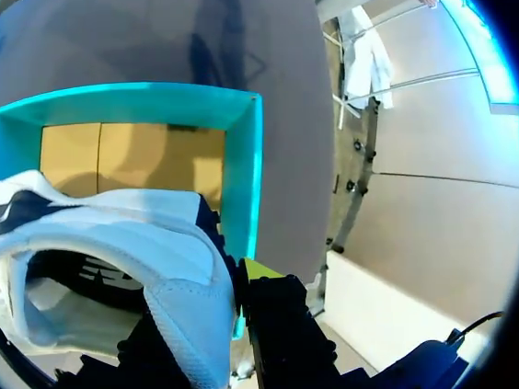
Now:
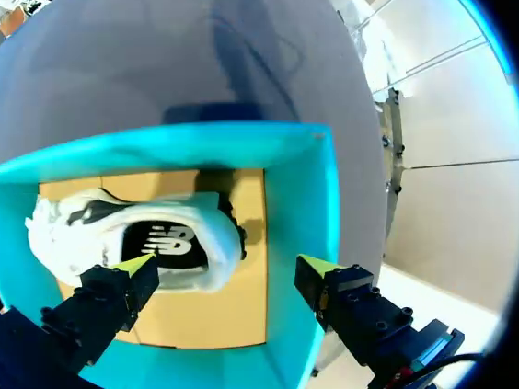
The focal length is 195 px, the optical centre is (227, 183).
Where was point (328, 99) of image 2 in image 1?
[289, 89]
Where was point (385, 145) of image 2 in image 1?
[356, 148]
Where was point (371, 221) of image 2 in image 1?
[316, 191]
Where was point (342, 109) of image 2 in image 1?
[300, 98]
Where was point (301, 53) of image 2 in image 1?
[274, 51]
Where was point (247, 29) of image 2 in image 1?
[235, 27]
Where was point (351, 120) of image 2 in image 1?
[307, 107]
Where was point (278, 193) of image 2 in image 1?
[232, 145]
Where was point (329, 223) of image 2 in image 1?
[254, 150]
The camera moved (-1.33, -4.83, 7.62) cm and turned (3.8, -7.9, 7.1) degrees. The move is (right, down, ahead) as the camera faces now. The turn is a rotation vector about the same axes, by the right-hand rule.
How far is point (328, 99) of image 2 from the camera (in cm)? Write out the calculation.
Match in image 1: (289, 89)
Lens distortion: too large to triangulate
Depth by eye ≈ 25.3 cm
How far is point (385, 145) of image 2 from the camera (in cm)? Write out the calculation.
Match in image 1: (356, 148)
Lens distortion: too large to triangulate
Depth by eye ≈ 110.3 cm
